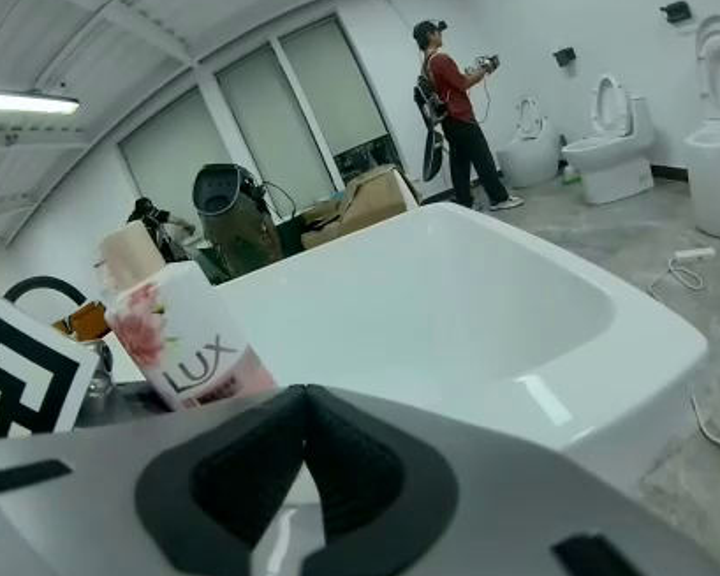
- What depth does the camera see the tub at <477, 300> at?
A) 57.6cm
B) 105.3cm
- A
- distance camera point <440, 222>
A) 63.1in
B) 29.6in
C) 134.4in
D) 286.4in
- B
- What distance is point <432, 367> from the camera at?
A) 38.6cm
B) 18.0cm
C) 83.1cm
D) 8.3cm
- C
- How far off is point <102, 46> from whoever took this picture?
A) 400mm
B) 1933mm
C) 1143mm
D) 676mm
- C
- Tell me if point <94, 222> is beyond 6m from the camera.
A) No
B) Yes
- A
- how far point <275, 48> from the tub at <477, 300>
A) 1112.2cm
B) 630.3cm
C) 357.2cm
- C
